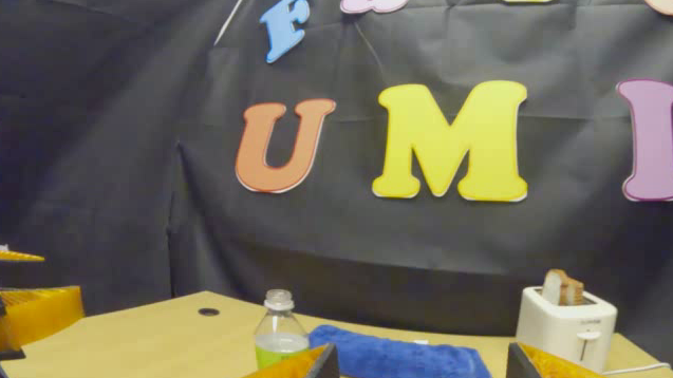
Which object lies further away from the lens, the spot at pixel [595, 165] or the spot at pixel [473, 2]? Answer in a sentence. Between the spot at pixel [595, 165] and the spot at pixel [473, 2], the more distant from the lens is the spot at pixel [473, 2].
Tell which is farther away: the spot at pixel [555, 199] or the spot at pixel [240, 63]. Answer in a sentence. Ranking the spot at pixel [555, 199] and the spot at pixel [240, 63] by depth, the farther comes out as the spot at pixel [240, 63].
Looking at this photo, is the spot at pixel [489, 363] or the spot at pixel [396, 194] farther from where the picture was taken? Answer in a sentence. Of the two, the spot at pixel [489, 363] and the spot at pixel [396, 194], the farther is the spot at pixel [396, 194].
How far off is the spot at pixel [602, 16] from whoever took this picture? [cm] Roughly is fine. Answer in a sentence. Looking through the camera, the spot at pixel [602, 16] is about 56 centimeters away.
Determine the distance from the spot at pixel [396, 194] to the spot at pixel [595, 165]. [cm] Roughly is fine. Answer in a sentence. Measured in 3D, the distance from the spot at pixel [396, 194] to the spot at pixel [595, 165] is 44 centimeters.
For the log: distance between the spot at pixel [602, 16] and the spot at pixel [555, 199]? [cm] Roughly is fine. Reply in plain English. Straight-line distance, the spot at pixel [602, 16] to the spot at pixel [555, 199]: 56 centimeters.
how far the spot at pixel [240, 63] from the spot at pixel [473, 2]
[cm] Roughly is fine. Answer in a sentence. Going straight from the spot at pixel [240, 63] to the spot at pixel [473, 2] covers 81 centimeters.
